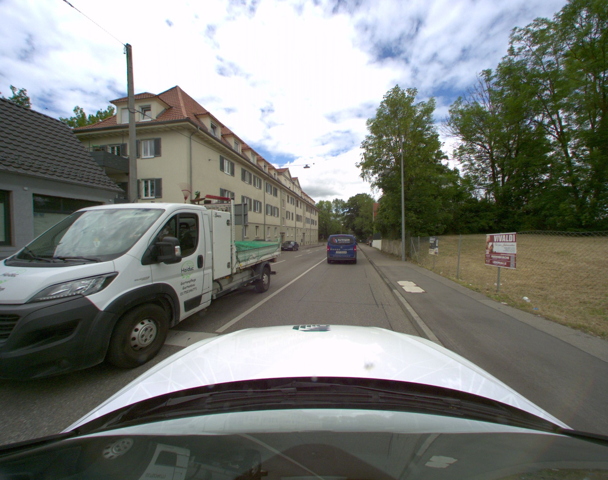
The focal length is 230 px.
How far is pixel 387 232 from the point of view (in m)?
22.7

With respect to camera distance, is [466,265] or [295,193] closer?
[466,265]

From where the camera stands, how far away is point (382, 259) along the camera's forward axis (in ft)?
53.8

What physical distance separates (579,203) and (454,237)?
6815mm

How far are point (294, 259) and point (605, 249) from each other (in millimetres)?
15403

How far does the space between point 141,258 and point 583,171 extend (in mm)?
21519

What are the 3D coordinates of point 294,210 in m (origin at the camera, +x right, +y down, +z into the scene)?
(-2.71, -5.47, 44.15)

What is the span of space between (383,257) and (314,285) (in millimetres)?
12276

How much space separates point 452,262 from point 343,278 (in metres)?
6.44

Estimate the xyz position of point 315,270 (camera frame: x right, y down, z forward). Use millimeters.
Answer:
(362, 1539, 11227)

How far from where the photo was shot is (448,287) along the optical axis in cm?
640

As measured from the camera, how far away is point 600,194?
43.5 feet

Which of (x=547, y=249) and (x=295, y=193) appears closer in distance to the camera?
(x=547, y=249)

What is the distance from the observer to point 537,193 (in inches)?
686

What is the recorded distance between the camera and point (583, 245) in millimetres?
10201

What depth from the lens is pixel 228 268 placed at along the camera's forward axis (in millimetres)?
4744

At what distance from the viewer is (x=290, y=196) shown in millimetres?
42033

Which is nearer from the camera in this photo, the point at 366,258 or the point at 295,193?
the point at 366,258

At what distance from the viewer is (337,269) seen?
38.4ft

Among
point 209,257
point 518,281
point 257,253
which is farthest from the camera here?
point 518,281

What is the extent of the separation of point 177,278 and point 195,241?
77cm

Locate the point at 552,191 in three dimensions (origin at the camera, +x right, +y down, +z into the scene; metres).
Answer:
(17.90, -3.44, 16.66)

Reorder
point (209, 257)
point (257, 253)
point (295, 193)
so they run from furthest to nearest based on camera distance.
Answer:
point (295, 193)
point (257, 253)
point (209, 257)
